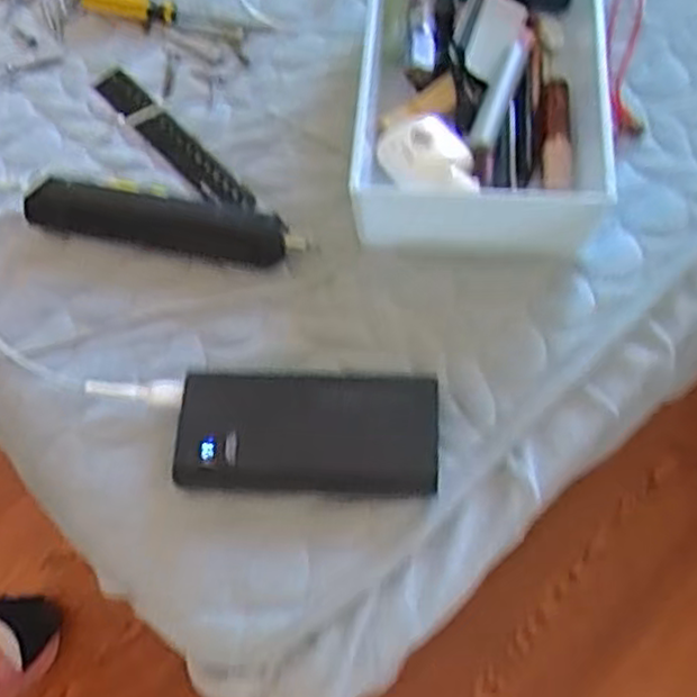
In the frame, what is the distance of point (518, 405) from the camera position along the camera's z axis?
0.456 m

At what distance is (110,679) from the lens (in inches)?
33.04

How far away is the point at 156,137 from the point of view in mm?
534

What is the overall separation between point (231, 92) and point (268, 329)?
183mm

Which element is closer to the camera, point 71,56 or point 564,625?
point 71,56

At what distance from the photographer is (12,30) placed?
1.941ft

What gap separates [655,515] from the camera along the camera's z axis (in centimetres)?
88.1

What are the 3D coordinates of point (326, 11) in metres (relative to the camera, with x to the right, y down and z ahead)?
(-0.016, -0.249, 0.588)

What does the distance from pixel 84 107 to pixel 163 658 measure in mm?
567

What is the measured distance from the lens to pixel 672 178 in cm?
50.3

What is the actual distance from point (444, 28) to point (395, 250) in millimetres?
187

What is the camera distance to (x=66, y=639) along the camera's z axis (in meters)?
0.853

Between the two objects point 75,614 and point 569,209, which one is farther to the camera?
point 75,614

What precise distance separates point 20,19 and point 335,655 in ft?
1.644

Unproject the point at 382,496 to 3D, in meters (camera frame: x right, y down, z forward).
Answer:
(0.018, 0.079, 0.433)

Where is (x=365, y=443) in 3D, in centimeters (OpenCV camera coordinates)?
(0.9, 5.1, 43.4)

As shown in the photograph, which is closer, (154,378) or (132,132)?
(154,378)

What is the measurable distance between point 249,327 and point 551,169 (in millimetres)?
219

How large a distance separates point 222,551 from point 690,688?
2.025ft

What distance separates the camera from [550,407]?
460 mm

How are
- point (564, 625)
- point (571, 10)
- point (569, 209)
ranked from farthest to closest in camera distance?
1. point (564, 625)
2. point (571, 10)
3. point (569, 209)

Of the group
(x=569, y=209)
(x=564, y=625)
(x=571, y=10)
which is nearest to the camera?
(x=569, y=209)

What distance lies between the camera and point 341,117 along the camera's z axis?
53.2 centimetres
